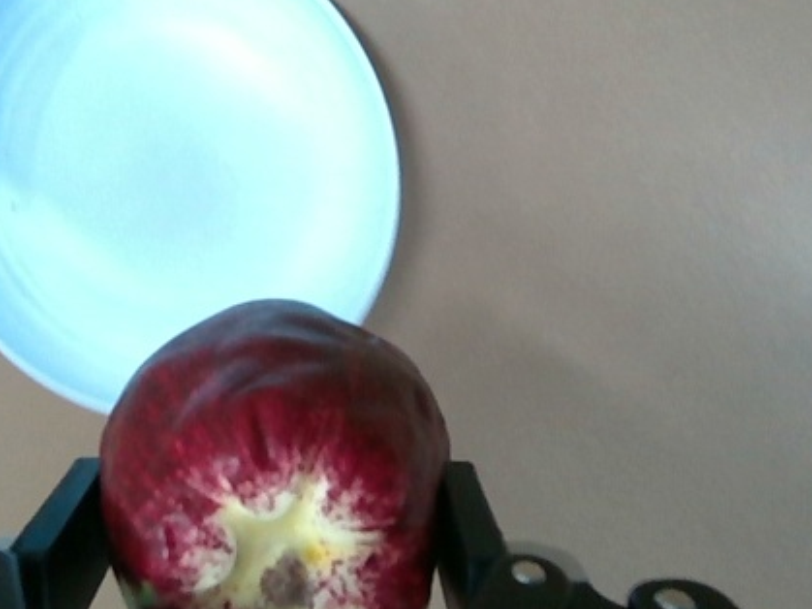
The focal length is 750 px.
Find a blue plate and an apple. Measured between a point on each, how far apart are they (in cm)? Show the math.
Blue plate: pixel (156, 138), depth ≈ 30.3 cm
Apple: pixel (272, 450), depth ≈ 11.7 cm
Offset across the image ≈ 9.3 cm
Depth offset = 30.3 - 11.7 = 18.6 cm
Distance = √(offset across the image² + depth offset²) = √(9.3² + 18.6²) = 20.8 cm
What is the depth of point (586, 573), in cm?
31.4
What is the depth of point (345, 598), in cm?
11.8
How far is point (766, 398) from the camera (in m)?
0.289
